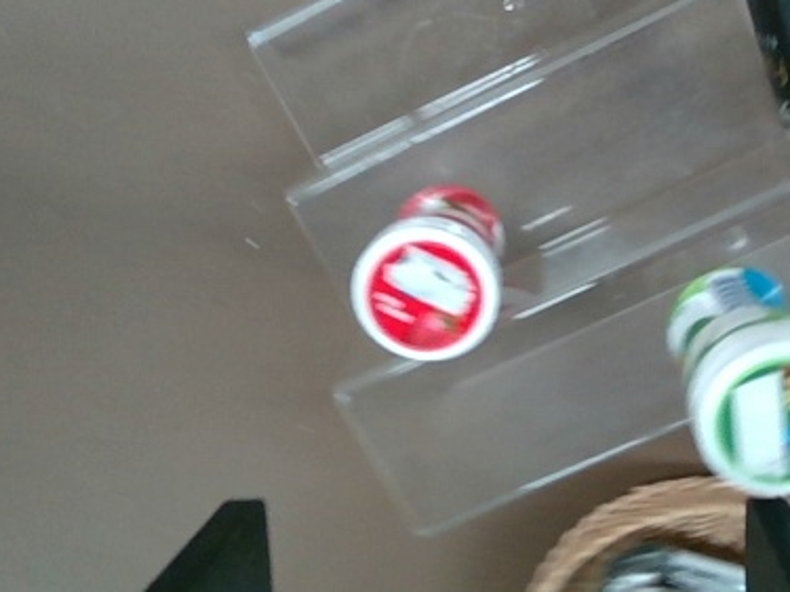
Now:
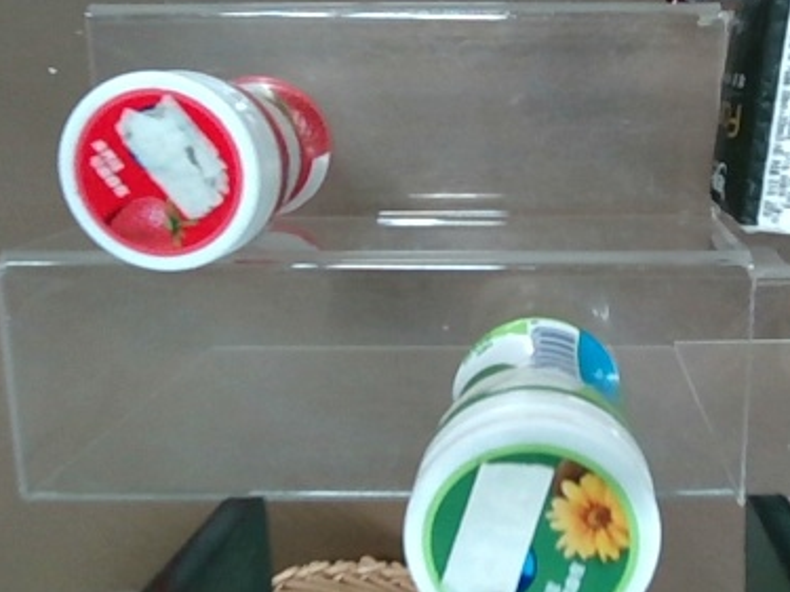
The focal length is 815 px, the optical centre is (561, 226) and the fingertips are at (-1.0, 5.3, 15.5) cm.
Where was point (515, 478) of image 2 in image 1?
[756, 389]
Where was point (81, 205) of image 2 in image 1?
[386, 338]
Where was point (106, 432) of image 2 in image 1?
[451, 473]
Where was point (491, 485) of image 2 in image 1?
[743, 399]
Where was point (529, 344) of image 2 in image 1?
[712, 296]
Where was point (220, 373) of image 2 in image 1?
[508, 404]
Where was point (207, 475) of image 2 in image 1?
[530, 472]
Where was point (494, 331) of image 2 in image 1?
[680, 298]
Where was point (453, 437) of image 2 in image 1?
[705, 381]
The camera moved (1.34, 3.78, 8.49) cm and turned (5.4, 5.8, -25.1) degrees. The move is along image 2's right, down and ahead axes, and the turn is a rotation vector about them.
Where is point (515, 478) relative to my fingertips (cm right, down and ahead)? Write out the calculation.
Same point in image 1: (756, 389)
Lens distortion: small
Without the rotation = (756, 389) rotated by (-5.4, -5.8, 25.1) degrees = (572, 517)
Parallax in x = 572 − 515 = 57 px
Pixels from centre = 572 − 561 = 11 px
Depth = (focal length × move right − pixels from centre × move ahead) ÷ parallax = (815 × 1.34 − 11 × 8.49) ÷ 57 = (1092.1 − 93.39) ÷ 57 = 998.71 ÷ 57 = 17.5 cm
Right of the camera = (x − centre x) × depth ÷ focal length = (515 − 561) × 17.5 ÷ 815 = -1.0 cm
Down from the camera = (y − centre y) × depth ÷ focal length = (478 − 226) × 17.5 ÷ 815 = 5.4 cm
Offset = (right, down, depth) − fingertips = (-1.0, 5.4, 17.5) − (-1.0, 5.3, 15.5) = (0.0, 0.1, 2.0) cm
Between the fingers? no
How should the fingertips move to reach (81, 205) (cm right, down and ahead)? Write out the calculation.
Same point in image 1: (386, 338)
Lens distortion: small
Without the rotation = (386, 338) rotated by (-5.4, -5.8, 25.1) degrees = (247, 312)
Parallax in x = 247 − 81 = 166 px
Pixels from centre = 247 − 561 = -314 px
Depth = (focal length × move right − pixels from centre × move ahead) ÷ parallax = (815 × 1.34 − (-314) × 8.49) ÷ 166 = (1092.1 − (-2665.86)) ÷ 166 = 3757.96 ÷ 166 = 22.6 cm
Right of the camera = (x − centre x) × depth ÷ focal length = (81 − 561) × 22.6 ÷ 815 = -13.3 cm
Down from the camera = (y − centre y) × depth ÷ focal length = (205 − 226) × 22.6 ÷ 815 = -0.6 cm
Offset = (right, down, depth) − fingertips = (-13.3, -0.6, 22.6) − (-1.0, 5.3, 15.5) = (-12.3, -5.9, 7.1) cm
Between the fingers? no
